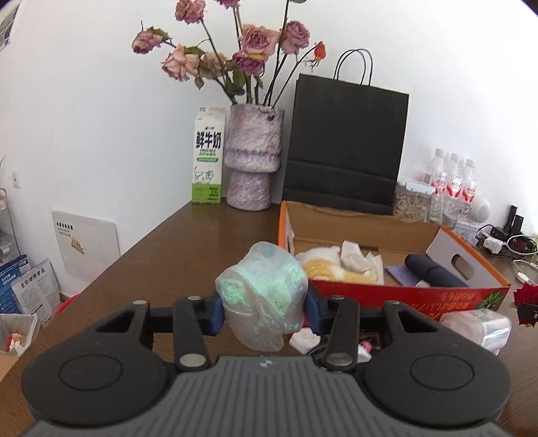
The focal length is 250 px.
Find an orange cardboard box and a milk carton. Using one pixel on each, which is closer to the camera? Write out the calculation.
Orange cardboard box: pixel (397, 292), depth ≈ 22.0 cm
Milk carton: pixel (207, 155), depth ≈ 56.6 cm
Comparison: 22.0 < 56.6
Answer: orange cardboard box
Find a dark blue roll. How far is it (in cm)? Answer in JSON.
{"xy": [433, 272], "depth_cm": 30.2}
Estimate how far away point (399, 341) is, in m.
0.06
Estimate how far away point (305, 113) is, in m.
0.50
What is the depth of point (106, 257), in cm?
85.1
